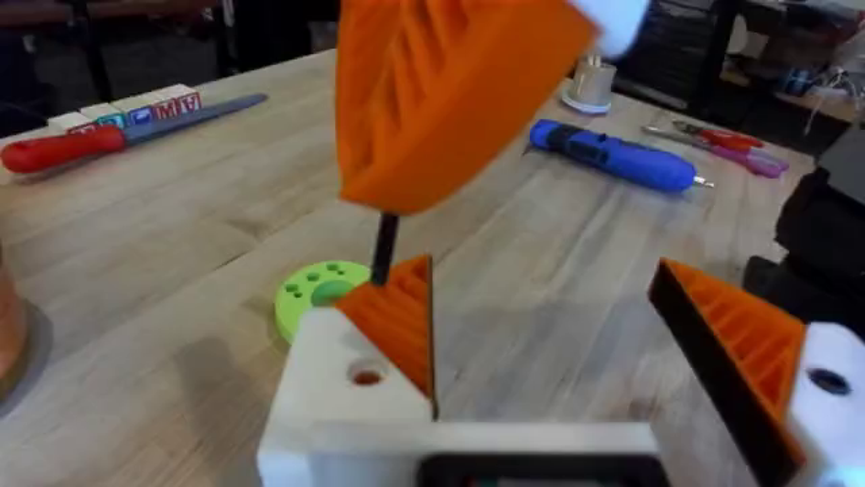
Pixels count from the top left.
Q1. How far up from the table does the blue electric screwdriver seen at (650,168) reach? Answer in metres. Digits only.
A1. 0.04

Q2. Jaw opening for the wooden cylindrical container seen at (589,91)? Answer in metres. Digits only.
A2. 0.06

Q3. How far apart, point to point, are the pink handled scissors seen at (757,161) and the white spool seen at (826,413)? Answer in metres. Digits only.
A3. 0.74

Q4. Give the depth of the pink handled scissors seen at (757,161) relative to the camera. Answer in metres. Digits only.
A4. 0.70

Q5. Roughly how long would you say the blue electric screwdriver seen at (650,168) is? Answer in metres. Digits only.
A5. 0.24

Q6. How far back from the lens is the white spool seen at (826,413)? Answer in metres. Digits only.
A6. 0.09

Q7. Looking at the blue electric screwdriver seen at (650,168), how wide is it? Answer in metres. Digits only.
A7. 0.04

